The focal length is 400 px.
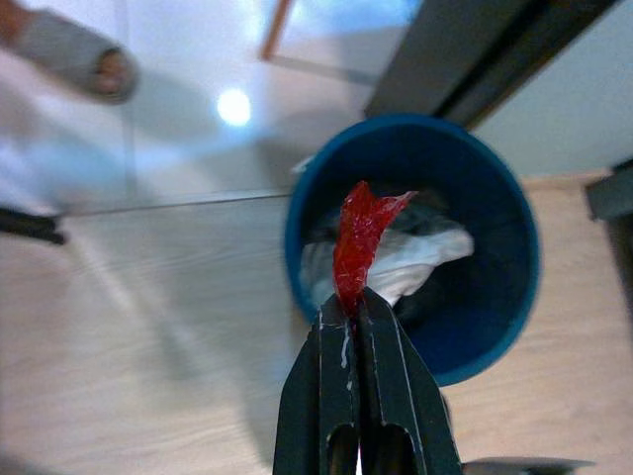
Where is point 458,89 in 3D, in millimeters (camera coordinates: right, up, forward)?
(153, 161, 437)

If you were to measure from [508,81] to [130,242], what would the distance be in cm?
57.6

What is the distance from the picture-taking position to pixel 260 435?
0.595 meters

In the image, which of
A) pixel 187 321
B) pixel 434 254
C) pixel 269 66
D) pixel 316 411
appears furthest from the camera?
pixel 269 66

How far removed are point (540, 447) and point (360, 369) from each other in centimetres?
75.1

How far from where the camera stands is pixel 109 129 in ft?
2.251

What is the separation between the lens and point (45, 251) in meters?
0.614

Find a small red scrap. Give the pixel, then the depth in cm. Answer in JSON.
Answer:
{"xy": [360, 236], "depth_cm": 9.8}

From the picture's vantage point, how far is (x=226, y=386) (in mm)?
606

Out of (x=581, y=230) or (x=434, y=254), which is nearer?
(x=434, y=254)

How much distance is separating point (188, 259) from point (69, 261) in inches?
6.99

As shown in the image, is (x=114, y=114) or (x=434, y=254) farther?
(x=114, y=114)

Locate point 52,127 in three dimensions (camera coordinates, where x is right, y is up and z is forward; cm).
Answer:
(-44.8, 18.4, 67.0)

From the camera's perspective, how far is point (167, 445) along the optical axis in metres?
0.574

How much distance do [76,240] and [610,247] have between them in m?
0.991

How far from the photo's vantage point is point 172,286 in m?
0.631

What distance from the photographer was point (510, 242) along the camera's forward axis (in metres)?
0.451

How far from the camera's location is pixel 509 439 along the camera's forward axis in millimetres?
651
